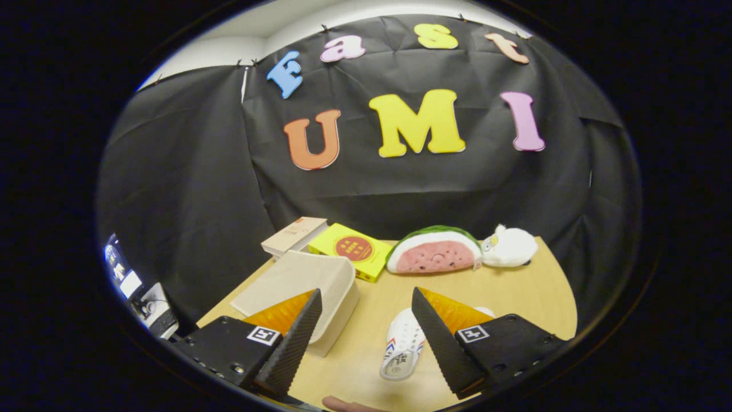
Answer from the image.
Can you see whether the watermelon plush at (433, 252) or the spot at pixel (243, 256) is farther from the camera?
The spot at pixel (243, 256)
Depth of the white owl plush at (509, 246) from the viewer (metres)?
Around 0.407 m
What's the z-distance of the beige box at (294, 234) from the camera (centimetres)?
Around 64.6 cm
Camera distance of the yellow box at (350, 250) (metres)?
Around 0.576 m
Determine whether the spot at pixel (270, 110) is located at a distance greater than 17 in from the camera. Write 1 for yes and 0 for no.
1
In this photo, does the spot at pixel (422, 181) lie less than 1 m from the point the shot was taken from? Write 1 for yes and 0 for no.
1
